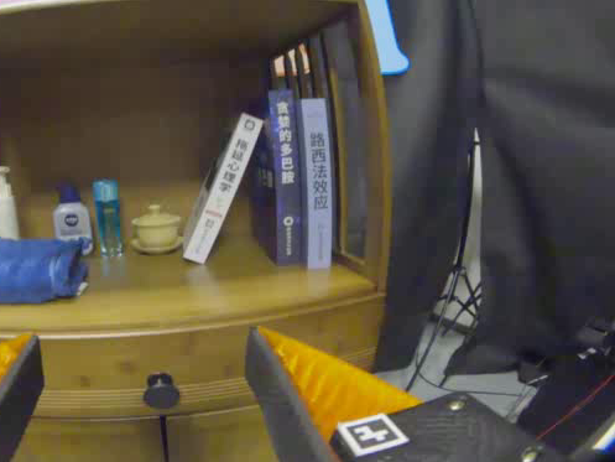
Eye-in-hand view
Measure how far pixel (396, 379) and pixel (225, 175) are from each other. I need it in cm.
120.4 cm
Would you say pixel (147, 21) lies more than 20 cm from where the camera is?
yes
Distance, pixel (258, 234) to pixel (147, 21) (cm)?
42.5 cm
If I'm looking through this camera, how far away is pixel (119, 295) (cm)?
45.1 cm
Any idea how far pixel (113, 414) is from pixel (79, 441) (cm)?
8.3 cm
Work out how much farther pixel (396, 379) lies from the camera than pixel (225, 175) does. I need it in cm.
83.5 cm
